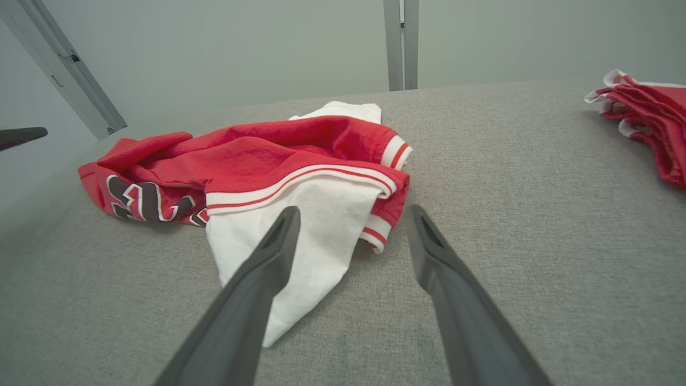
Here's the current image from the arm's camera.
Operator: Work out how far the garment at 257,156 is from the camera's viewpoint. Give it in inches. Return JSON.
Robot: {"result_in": 8.7}
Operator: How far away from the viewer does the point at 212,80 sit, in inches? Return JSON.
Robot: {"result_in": 30.9}
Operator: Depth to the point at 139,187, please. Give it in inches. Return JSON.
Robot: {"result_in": 9.1}
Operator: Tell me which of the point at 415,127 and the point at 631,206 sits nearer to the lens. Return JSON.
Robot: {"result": "point at 631,206"}
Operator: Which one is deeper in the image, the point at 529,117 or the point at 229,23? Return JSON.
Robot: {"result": "point at 229,23"}
